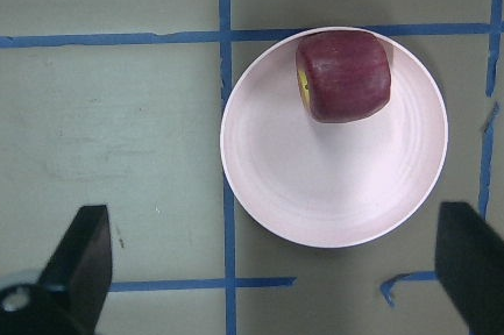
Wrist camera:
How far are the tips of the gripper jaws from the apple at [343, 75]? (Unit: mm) 265 mm
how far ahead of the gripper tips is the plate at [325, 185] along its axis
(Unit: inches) 13.0 in
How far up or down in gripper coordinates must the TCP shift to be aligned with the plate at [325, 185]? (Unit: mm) 122 mm down
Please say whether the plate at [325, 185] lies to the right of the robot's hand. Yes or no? Yes
